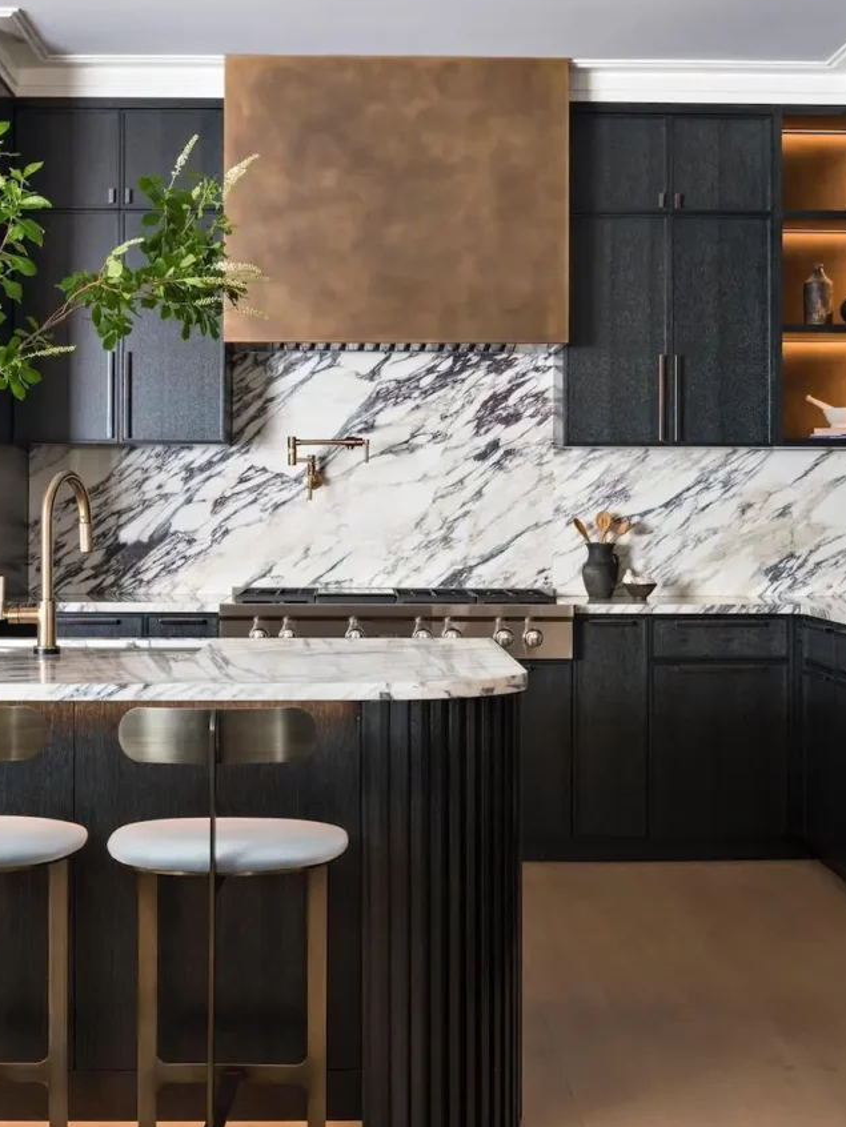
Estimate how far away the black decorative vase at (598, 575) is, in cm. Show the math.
Endpoints: (598, 541), (598, 602)
True size ≈ 23.0 cm
Apparent size = 602 - 541 = 61 px
Focal length ≈ 1300 px
Depth = focal length · true size / apparent size = 1300 · 23.0 / 61 = 490.2 cm
